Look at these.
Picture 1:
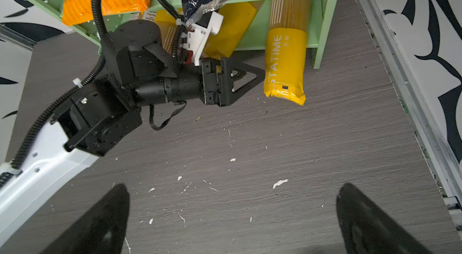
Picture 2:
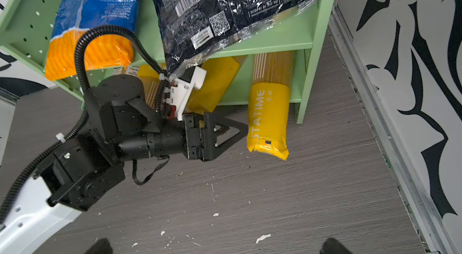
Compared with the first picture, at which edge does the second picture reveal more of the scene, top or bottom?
Top.
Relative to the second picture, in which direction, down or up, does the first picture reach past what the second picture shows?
Down.
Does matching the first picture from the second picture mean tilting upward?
No.
